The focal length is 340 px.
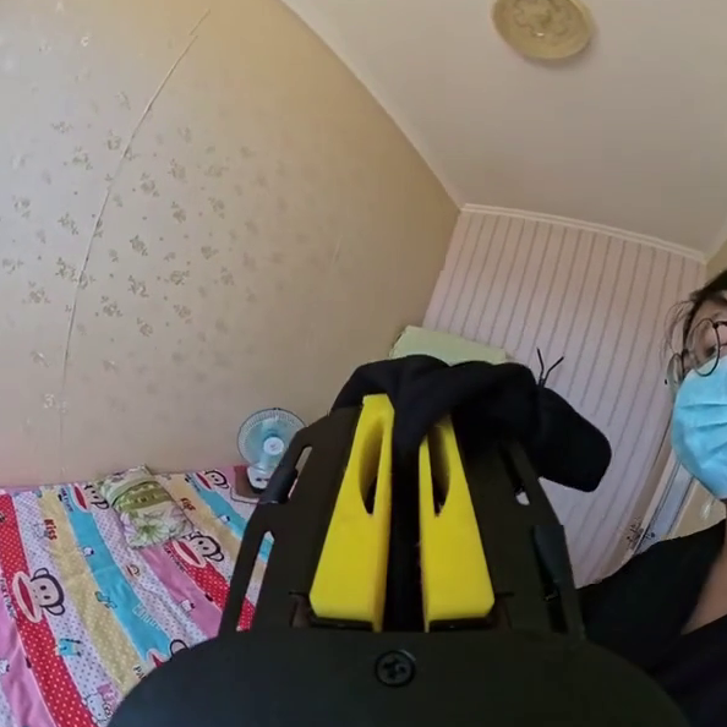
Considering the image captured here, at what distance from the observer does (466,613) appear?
0.053m

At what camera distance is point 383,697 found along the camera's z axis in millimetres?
37

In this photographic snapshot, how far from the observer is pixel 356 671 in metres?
0.042

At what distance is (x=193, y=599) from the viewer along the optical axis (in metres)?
0.854

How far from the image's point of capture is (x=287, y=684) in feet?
0.131

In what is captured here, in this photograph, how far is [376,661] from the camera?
43mm

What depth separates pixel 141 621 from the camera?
2.283 ft

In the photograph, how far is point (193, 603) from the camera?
83.6 cm

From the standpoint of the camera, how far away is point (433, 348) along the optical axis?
219.2 cm
